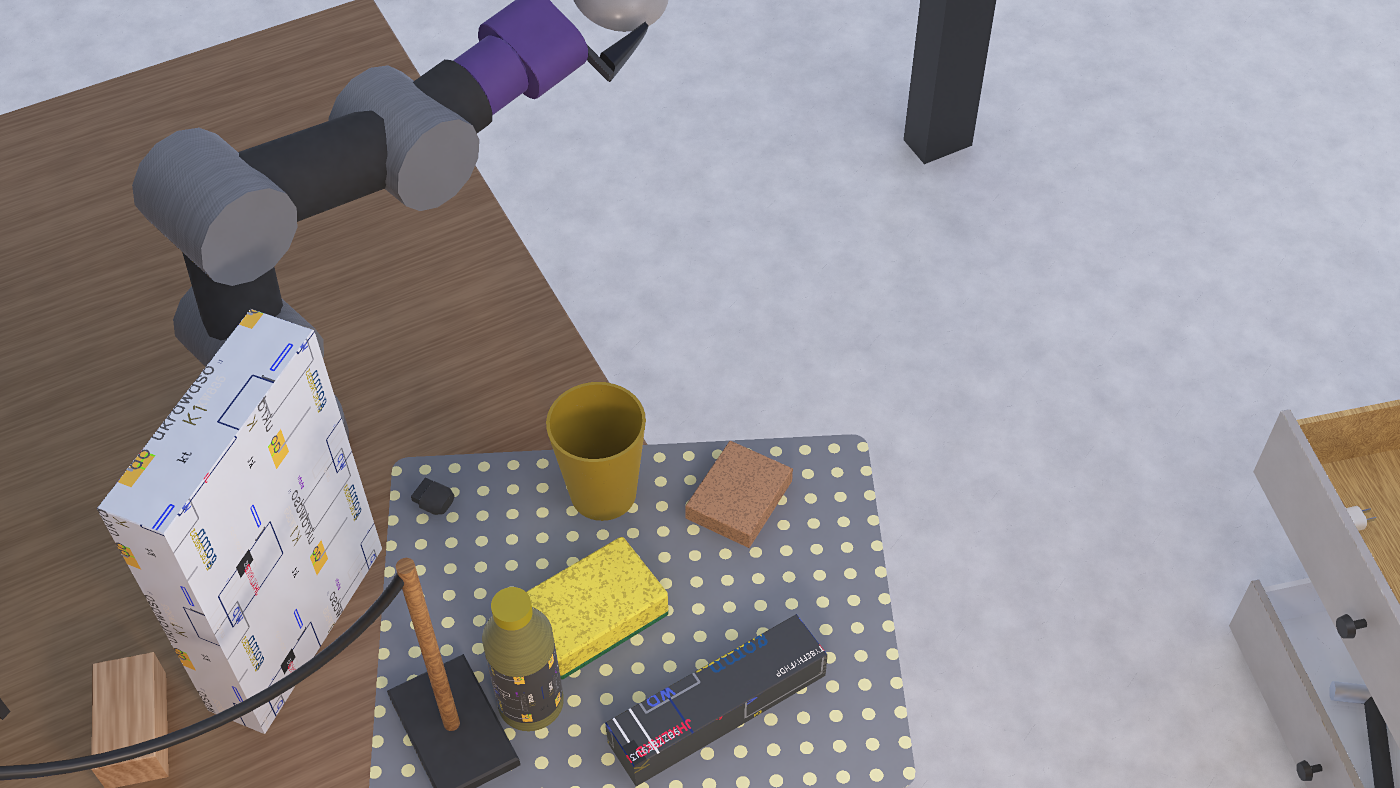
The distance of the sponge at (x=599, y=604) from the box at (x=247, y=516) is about 0.31 meters.
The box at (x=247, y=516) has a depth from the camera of 1.19 meters.
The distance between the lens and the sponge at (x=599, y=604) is 1.36 meters.
